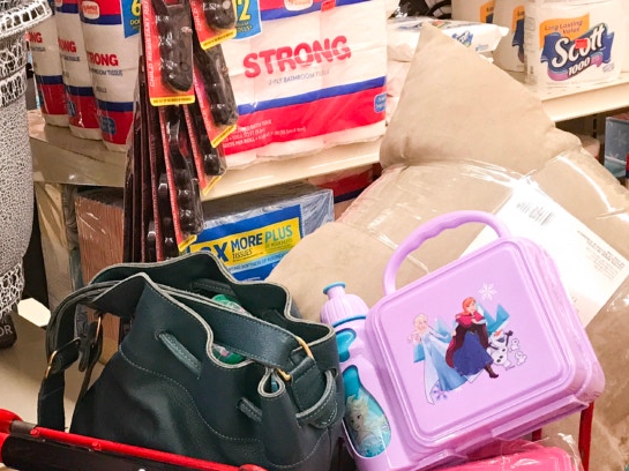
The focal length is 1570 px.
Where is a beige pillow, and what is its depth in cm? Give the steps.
Pixel: (467, 112)
Edge pixels: (403, 91), (576, 144)
Span in pixels = √((576 − 403)² + (144 − 91)²) = 181 px
Physical span ≈ 20.4 cm
Depth = focal length × physical span / span in pixels = 1570 × 20.4 / 181 = 177.0 cm
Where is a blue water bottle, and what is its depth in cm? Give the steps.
Pixel: (357, 372)
Edge pixels: (338, 282), (375, 455)
Span in pixels = √((375 − 338)² + (455 − 282)²) = 177 px
Physical span ≈ 17.8 cm
Depth = focal length × physical span / span in pixels = 1570 × 17.8 / 177 = 157.9 cm
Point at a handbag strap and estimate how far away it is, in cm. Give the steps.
Pixel: (234, 327)
Edge pixels: (52, 315), (336, 357)
Span in pixels = √((336 − 52)² + (357 − 315)²) = 287 px
Physical span ≈ 27.0 cm
Depth = focal length × physical span / span in pixels = 1570 × 27.0 / 287 = 147.7 cm
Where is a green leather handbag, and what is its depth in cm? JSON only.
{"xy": [201, 401], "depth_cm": 148.0}
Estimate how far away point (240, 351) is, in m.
1.466
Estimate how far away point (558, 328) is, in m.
1.474
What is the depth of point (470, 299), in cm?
152.7
